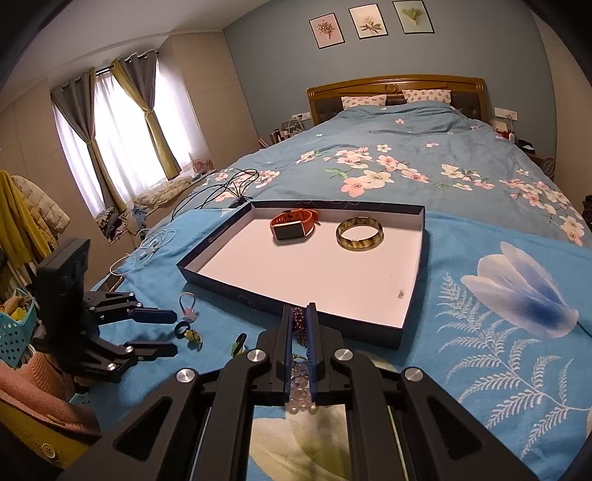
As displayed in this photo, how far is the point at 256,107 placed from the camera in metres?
2.456

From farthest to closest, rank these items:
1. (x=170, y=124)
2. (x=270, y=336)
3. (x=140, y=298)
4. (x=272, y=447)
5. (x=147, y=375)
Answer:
(x=170, y=124) → (x=140, y=298) → (x=147, y=375) → (x=272, y=447) → (x=270, y=336)

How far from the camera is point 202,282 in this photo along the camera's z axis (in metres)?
0.272

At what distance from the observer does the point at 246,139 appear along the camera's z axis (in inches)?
103.16

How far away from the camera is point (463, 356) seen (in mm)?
132

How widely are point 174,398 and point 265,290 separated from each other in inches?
8.00

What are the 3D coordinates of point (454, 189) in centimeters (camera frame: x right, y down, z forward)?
(40.6, -17.2, 46.7)

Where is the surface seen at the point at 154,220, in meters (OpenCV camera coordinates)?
(-1.401, -0.351, 1.903)

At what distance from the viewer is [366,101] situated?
5.325ft

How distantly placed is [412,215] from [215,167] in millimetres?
2563

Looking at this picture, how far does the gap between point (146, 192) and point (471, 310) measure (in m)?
2.621

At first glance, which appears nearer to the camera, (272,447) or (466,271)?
(272,447)

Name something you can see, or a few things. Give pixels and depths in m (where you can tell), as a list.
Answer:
- orange watch [293, 225]: 0.310 m
- purple bead bracelet [298, 319]
- dark blue tray [414, 236]: 0.260 m
- bangle [358, 234]
- blue basket [17, 326]

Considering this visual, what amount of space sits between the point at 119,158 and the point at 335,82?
2.390 metres

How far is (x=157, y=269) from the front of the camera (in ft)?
1.210

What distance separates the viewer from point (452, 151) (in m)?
0.736

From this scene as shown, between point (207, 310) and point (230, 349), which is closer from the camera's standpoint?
point (230, 349)

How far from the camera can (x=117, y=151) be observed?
5.373 feet
